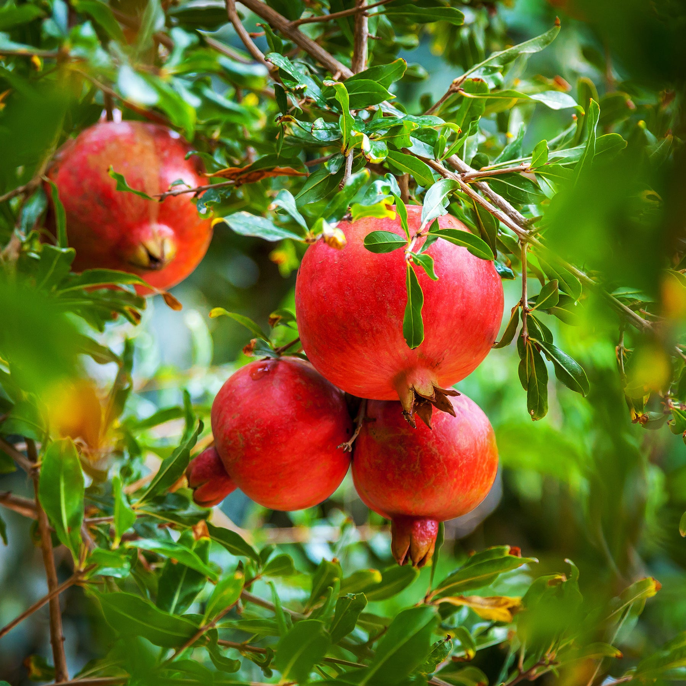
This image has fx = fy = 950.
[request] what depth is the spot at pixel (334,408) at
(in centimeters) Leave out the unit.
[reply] 50.9
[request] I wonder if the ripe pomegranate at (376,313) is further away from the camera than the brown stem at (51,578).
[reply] no
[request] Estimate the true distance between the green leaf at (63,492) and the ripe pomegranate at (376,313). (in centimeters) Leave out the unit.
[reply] 17.7
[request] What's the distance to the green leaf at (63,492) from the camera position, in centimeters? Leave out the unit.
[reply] 46.3
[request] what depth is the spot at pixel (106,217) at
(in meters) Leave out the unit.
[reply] 0.572
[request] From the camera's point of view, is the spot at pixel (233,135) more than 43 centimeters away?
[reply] yes
